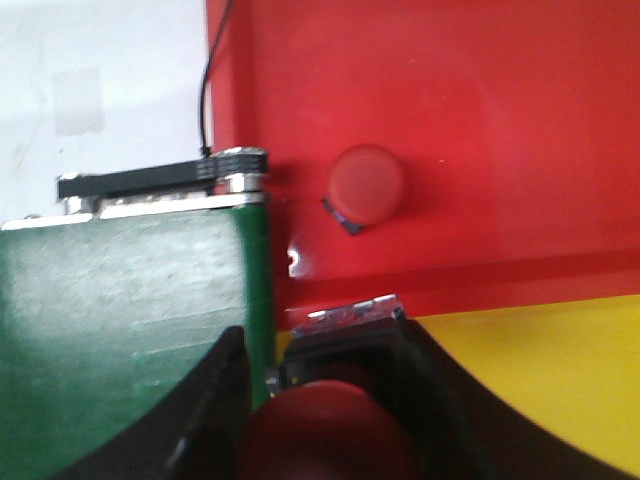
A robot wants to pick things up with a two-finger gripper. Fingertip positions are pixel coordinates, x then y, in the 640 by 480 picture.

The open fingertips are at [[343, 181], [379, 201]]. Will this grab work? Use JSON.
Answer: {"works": false, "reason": "too_narrow"}

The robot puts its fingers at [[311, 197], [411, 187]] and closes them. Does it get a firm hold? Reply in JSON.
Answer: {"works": true}

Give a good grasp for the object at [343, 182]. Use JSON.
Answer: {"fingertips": [[312, 163], [411, 220]]}

